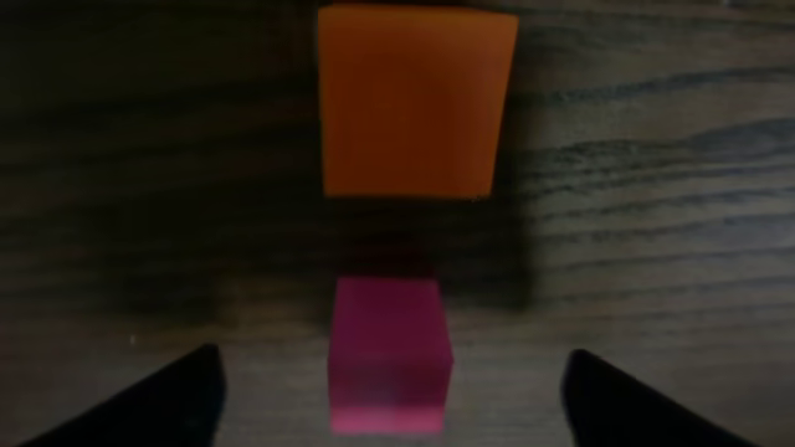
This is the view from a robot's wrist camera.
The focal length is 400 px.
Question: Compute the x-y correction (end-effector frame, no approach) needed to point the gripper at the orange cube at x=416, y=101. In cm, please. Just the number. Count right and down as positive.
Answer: +0.4, -6.5

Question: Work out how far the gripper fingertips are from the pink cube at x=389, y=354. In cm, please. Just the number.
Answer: 1.8

